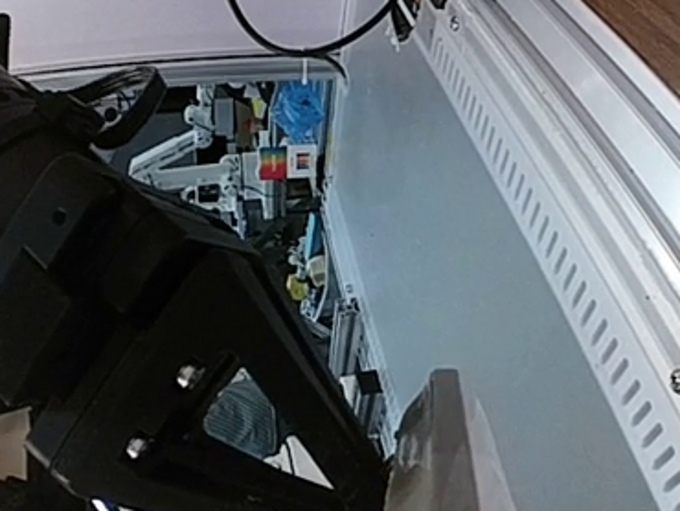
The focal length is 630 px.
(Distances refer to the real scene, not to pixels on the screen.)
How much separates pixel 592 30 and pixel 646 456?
189 millimetres

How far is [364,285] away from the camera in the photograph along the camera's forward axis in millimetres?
721

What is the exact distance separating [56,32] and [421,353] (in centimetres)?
54.8

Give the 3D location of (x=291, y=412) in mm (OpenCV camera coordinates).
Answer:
(-11, 33, 131)

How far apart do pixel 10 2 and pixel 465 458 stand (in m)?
0.734

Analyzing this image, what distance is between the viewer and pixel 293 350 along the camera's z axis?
0.130m

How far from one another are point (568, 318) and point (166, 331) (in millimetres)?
225

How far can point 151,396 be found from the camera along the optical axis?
0.124 m

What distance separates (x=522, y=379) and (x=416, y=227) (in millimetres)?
196

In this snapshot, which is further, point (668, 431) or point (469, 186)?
point (469, 186)

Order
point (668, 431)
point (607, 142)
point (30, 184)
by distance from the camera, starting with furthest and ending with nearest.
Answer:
1. point (607, 142)
2. point (668, 431)
3. point (30, 184)

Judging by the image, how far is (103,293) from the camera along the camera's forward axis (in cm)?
11.7

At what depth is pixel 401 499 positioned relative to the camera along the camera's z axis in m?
0.092

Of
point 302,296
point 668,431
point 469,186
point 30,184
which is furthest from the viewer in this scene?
point 302,296

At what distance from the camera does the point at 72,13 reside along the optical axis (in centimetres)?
64.2

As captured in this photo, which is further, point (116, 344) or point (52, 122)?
point (52, 122)

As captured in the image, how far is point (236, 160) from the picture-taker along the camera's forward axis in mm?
1369

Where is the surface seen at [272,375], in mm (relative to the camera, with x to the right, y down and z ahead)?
(-14, 25, 129)

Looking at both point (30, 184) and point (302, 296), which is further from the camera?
point (302, 296)

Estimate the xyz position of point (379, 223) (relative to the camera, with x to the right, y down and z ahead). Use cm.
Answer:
(4.0, -3.2, 62.8)

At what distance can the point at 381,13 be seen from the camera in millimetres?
507

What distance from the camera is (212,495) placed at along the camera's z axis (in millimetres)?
131

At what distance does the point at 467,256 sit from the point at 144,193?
0.318 m
